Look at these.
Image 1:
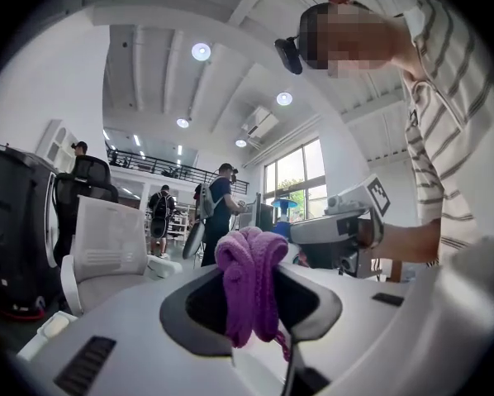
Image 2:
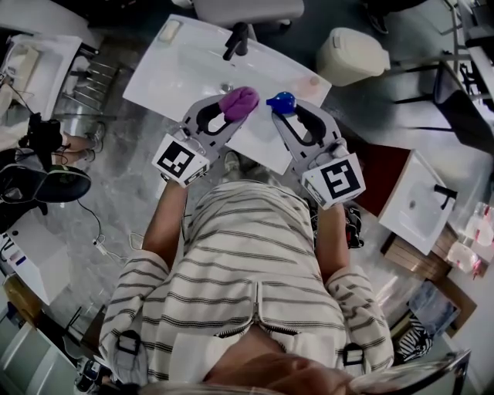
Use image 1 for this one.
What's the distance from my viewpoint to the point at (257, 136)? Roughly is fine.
5.8 m
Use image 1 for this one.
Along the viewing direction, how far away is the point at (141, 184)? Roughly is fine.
4.4 m
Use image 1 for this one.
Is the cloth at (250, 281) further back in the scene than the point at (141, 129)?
nope
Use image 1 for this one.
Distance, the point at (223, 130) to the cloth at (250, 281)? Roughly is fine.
7.0 m
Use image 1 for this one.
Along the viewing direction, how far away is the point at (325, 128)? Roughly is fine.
3.5 m
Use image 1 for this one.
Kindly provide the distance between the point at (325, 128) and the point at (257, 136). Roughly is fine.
3.2 m
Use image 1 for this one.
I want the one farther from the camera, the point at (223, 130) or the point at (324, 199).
the point at (223, 130)
